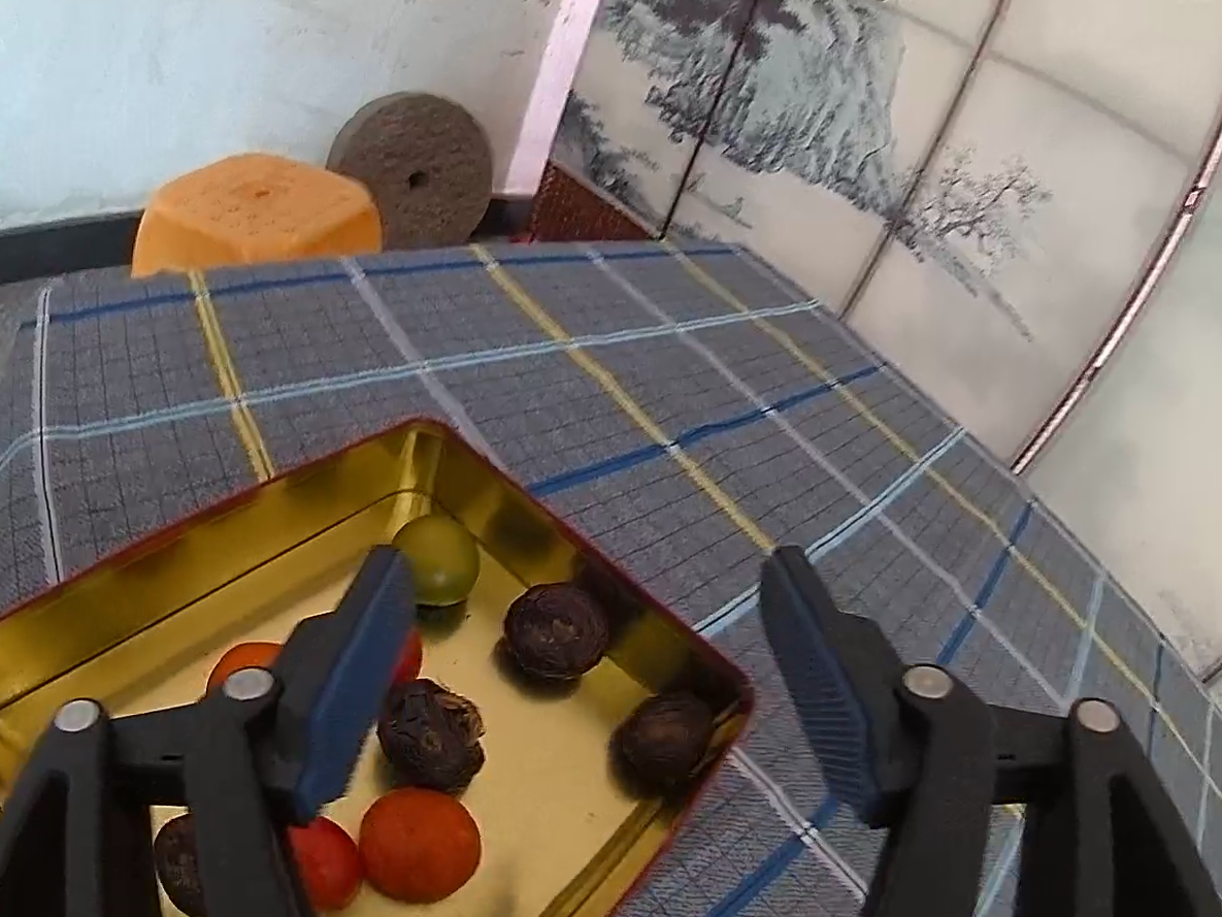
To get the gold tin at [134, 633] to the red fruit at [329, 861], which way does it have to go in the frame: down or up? Down
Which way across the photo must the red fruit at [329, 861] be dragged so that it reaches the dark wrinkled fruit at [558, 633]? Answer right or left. Right
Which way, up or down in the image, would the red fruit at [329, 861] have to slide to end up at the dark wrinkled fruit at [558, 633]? Up
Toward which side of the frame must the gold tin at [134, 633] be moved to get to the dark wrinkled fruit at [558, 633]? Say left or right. Right
